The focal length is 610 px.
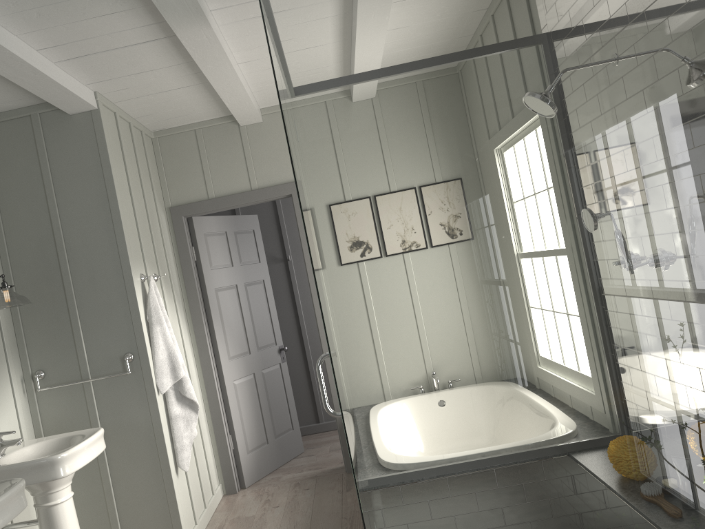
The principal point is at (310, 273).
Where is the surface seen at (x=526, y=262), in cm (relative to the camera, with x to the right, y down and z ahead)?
(57, -3, 161)

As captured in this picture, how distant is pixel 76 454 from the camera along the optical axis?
9.53 ft

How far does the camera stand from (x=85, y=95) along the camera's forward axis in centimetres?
341

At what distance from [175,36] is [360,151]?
1.83 m

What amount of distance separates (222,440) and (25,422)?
1496mm

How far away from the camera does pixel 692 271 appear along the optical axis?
62.6 inches

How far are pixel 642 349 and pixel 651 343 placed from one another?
0.09ft

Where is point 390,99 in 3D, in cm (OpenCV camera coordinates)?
(22, -47, 163)

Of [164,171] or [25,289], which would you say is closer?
[25,289]

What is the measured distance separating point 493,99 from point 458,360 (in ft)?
2.30

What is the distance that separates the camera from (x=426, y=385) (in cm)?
163

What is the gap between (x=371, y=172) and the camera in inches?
64.4

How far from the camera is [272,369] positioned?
201 inches

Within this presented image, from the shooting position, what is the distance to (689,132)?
159 cm

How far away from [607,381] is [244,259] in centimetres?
372

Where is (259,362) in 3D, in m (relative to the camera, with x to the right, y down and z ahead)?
(-0.41, 0.73, 4.99)

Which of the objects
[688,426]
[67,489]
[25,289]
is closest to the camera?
[688,426]

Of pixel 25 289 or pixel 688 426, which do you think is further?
pixel 25 289

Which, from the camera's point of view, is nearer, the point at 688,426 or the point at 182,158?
the point at 688,426

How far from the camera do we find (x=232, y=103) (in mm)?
3969

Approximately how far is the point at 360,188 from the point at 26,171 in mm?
2696

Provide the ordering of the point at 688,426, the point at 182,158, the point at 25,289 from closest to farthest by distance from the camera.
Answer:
the point at 688,426
the point at 25,289
the point at 182,158

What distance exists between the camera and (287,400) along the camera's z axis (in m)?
5.21
